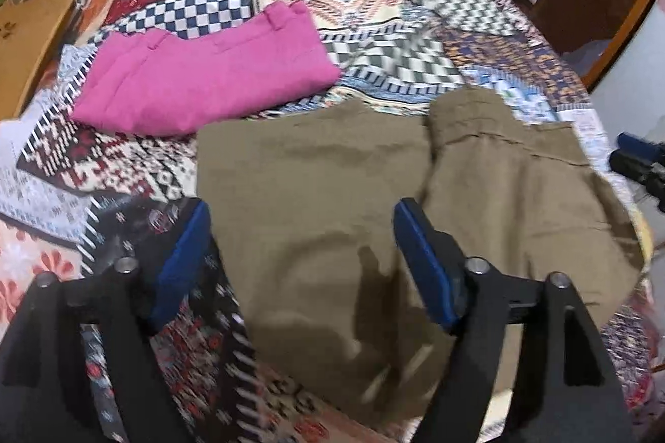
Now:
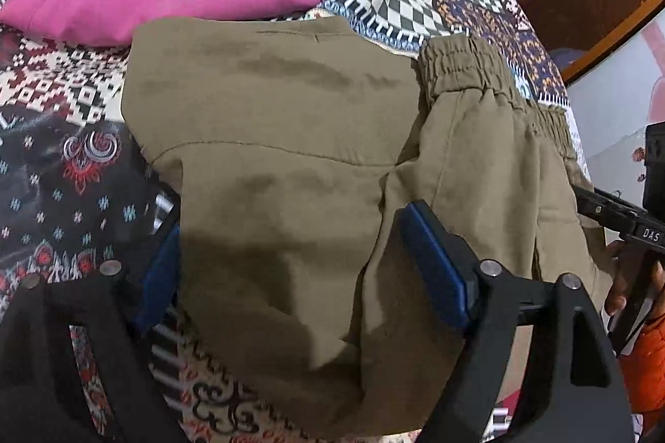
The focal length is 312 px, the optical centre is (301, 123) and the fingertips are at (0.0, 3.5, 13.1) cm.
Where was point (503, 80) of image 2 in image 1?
[499, 121]
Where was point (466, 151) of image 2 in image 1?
[466, 194]
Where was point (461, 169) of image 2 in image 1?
[462, 211]
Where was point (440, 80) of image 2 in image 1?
[444, 133]
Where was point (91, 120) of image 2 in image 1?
[172, 197]
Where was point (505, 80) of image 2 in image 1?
[501, 120]
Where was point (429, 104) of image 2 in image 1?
[436, 156]
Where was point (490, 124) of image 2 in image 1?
[486, 165]
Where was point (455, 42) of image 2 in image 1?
[455, 98]
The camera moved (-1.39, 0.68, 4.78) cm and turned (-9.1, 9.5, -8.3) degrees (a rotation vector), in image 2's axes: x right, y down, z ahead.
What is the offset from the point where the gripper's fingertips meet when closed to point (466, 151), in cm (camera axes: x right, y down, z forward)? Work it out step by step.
In image 1: (466, 194)
Lens distortion: large, but it mostly cancels out here
Corrected for the turn = (466, 194) rotated by (9.1, -9.5, 8.3) degrees = (394, 158)
Shift in x = 394 - 466 = -72 px
Pixels from centre = 394 - 301 = 93 px
Depth = (focal length · move right - pixels from centre · move ahead) / shift = (312 · (-1.39) - 93 · 4.78) / (-72) = (-433.68 - 444.54) / (-72) = -878.22 / (-72) = 12.2 cm
Right of the camera ≈ 7.2 cm
Down from the camera ≈ 1.2 cm
Offset = (right, down, depth) - fingertips = (7.2, 1.2, 12.2) - (0.0, 3.5, 13.1) = (7.2, -2.3, -0.9) cm
Between the fingers? no
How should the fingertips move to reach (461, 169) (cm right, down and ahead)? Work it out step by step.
In image 1: (462, 211)
Lens distortion: large, but it mostly cancels out here
Corrected for the turn = (462, 211) rotated by (9.1, -9.5, 8.3) degrees = (388, 172)
Shift in x = 388 - 461 = -73 px
Pixels from centre = 388 - 301 = 87 px
Depth = (focal length · move right - pixels from centre · move ahead) / shift = (312 · (-1.39) - 87 · 4.78) / (-73) = (-433.68 - 415.86) / (-73) = -849.54 / (-73) = 11.6 cm
Right of the camera ≈ 6.6 cm
Down from the camera ≈ 1.9 cm
Offset = (right, down, depth) - fingertips = (6.6, 1.9, 11.6) - (0.0, 3.5, 13.1) = (6.6, -1.6, -1.5) cm
Between the fingers? no
